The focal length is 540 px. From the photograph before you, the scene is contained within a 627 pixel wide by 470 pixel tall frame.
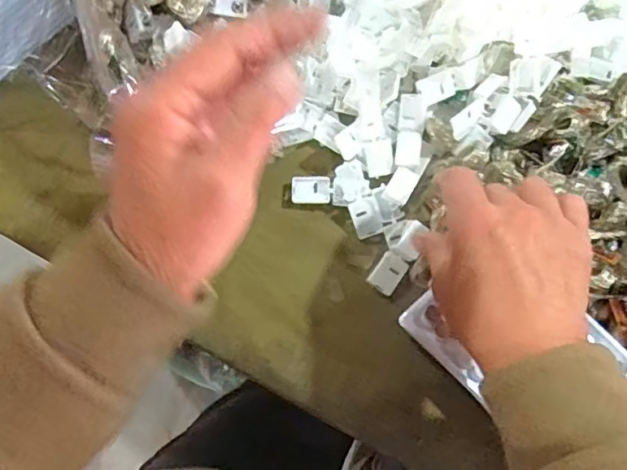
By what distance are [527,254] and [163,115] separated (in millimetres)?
193

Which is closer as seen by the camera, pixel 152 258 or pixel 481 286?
pixel 152 258

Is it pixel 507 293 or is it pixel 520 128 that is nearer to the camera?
pixel 507 293

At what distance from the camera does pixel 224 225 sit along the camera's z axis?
0.726ft

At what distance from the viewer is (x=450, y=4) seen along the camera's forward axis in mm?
376

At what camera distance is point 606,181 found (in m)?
0.372

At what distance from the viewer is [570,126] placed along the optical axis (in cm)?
38.1

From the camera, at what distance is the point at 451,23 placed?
0.381m

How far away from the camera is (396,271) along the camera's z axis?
1.240 feet

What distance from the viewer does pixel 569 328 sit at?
274 millimetres

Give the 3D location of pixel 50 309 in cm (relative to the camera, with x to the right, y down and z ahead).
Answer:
(-10.9, 3.1, 22.3)

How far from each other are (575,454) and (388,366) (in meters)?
0.150

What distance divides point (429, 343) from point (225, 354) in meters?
0.134

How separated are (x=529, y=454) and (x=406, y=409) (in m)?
0.123

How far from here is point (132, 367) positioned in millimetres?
237

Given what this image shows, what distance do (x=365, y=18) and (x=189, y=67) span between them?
236 millimetres

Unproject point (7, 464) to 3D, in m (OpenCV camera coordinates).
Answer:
(-0.124, 0.093, 0.219)

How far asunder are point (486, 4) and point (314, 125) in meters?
0.146

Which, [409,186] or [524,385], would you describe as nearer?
[524,385]

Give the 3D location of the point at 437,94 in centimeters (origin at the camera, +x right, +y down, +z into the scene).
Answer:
(8.9, -10.1, 39.0)

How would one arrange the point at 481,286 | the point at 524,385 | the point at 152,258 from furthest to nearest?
the point at 481,286
the point at 524,385
the point at 152,258

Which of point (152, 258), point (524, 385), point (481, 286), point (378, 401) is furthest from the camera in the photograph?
point (378, 401)

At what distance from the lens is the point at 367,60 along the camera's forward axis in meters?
0.399
